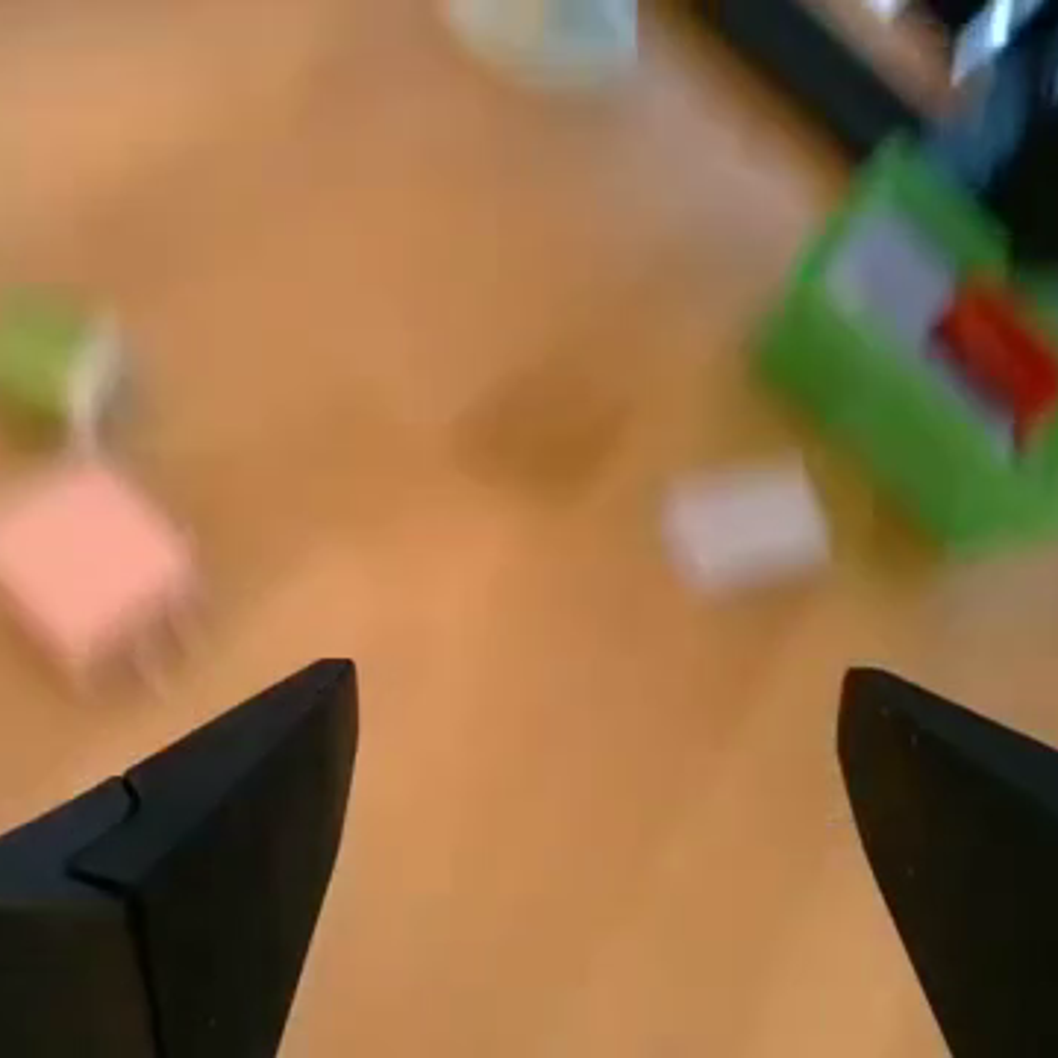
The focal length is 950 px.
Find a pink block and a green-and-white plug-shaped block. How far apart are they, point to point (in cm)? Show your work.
Pink block: at (80, 553), depth ≈ 23.6 cm
Green-and-white plug-shaped block: at (48, 357), depth ≈ 25.2 cm
Difference across the image ≈ 5.4 cm
Depth difference = 25.2 - 23.6 = 1.6 cm
Distance = sqrt(difference across the image^2 + depth difference^2) = sqrt(5.4^2 + 1.6^2) = 5.6 cm
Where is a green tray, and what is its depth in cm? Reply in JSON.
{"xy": [997, 498], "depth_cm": 35.9}
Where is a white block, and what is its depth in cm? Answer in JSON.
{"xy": [747, 533], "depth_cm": 34.0}
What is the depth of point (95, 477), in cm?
24.5
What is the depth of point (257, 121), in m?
0.351
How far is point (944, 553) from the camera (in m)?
0.400
